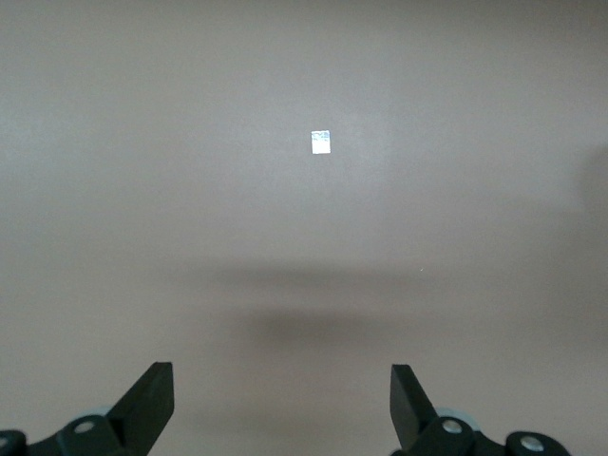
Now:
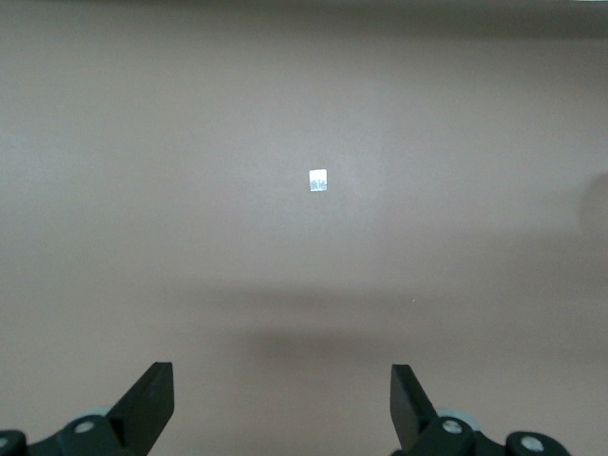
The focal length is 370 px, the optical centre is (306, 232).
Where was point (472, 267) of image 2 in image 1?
[484, 235]
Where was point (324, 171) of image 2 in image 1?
[327, 132]
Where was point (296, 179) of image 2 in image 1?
[298, 140]
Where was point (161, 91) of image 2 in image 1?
[151, 46]
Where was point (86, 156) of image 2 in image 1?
[73, 118]
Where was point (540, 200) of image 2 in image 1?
[559, 163]
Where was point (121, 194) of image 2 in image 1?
[111, 159]
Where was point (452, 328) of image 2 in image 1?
[462, 298]
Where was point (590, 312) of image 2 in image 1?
out of view
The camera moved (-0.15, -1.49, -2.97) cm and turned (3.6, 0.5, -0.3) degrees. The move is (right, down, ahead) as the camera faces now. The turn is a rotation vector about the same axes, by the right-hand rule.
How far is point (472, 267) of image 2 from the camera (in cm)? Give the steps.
Same point in image 1: (484, 235)
Lens distortion: small
Corrected for the turn = (484, 235) rotated by (-3.6, -0.5, 0.3) degrees = (480, 259)
Shift in x = 480 − 472 = 8 px, too small to triangulate
Depth by eye ≈ 53.3 cm
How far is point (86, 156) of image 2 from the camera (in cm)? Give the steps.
Same point in image 1: (73, 118)
Lens distortion: small
Corrected for the turn = (73, 118) rotated by (-3.6, -0.5, 0.3) degrees = (73, 141)
Shift in y = 141 − 156 = -15 px
Pixels from centre = 141 − 232 = -91 px
Depth = (focal length × move down − pixels from centre × move ahead) / shift = (370 × (-1.49) − (-91) × (-2.97)) / (-15) = (-551.3 − 270.27) / (-15) = -821.57 / (-15) = 54.8 cm
